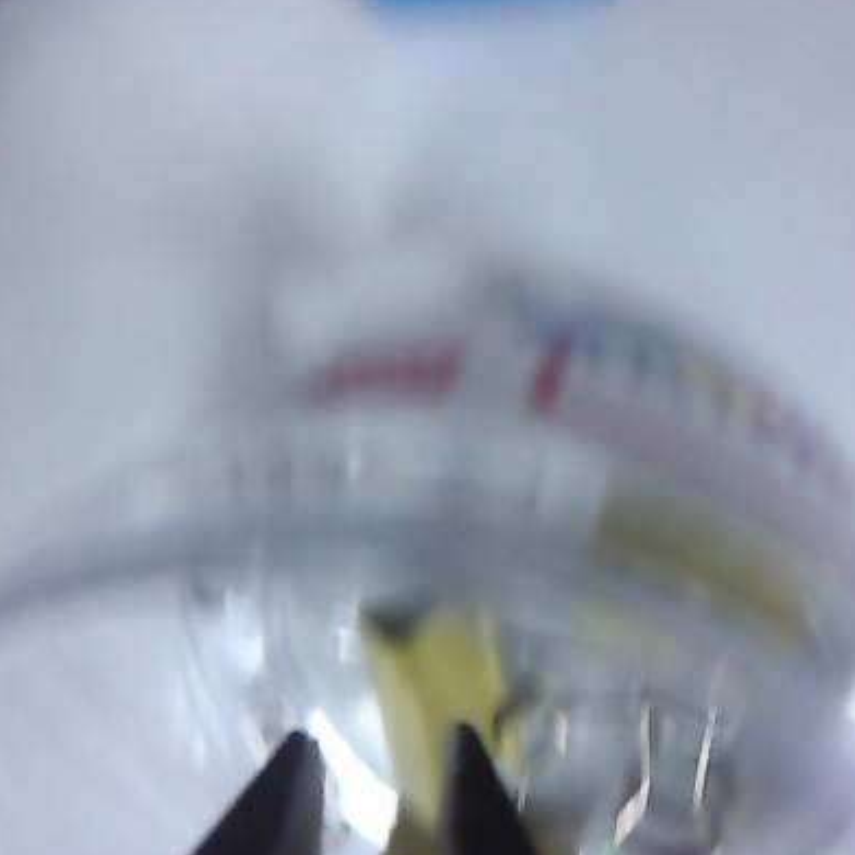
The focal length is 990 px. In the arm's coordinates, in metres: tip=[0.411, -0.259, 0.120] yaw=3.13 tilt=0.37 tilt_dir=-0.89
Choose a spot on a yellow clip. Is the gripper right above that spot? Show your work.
Yellow clip: at (423, 676)
Going straight down, the gripper lands at: (475, 601)
Gap right in the picture ≈ -0.007 m
Gap up in the picture ≈ -0.011 m
Picture right, in the arm's axes = (cos(yaw), sin(yaw)) = (cos(3.13), sin(3.13)) = (-1.000, 0.012)
Picture up, in the arm's axes = (-sin(yaw), cos(yaw)) = (-0.012, -1.000)
Move = gap right * picture right + gap up * picture up = -0.007 * (-1.000, 0.012) + (-0.011) * (-0.012, -1.000) = (0.007, 0.011) m
Target = tip + move = (0.411, -0.259) + (0.007, 0.011) = (0.418, -0.248) m
Distance to move = sqrt(0.007^2 + 0.011^2) = 0.013 m
Lined up (within 0.02 m)? 0.013 < 0.02, so yes
